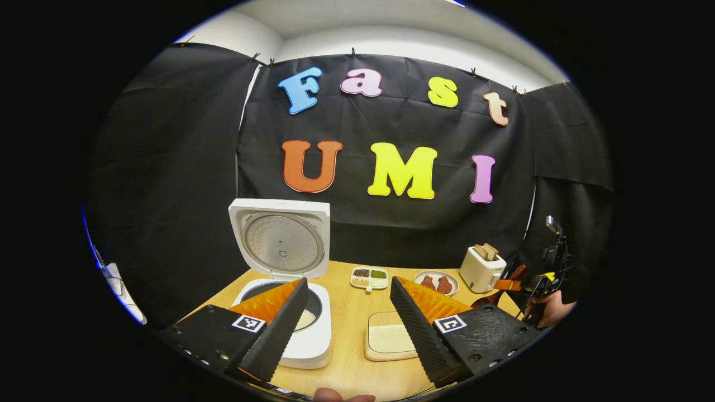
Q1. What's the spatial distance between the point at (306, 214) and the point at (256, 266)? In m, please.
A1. Approx. 0.227 m.

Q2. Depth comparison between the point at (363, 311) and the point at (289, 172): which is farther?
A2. The point at (289, 172).

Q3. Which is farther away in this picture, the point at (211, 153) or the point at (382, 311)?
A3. The point at (211, 153).

